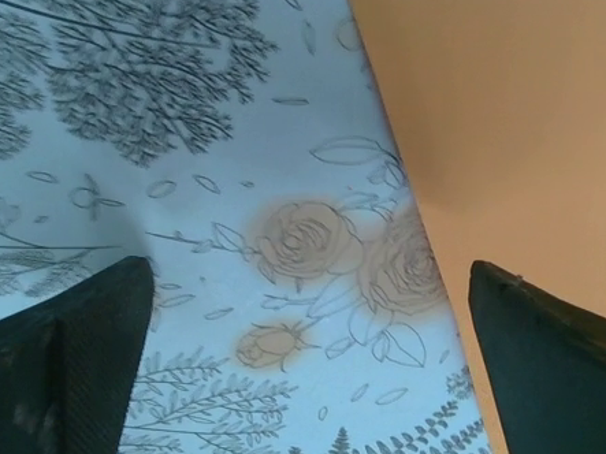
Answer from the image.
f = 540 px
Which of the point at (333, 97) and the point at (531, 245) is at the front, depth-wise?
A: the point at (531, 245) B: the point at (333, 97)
B: the point at (333, 97)
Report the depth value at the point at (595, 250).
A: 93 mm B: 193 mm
B: 193 mm
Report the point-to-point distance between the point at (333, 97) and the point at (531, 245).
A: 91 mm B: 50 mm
A: 91 mm
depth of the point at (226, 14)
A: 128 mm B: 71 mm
A: 128 mm
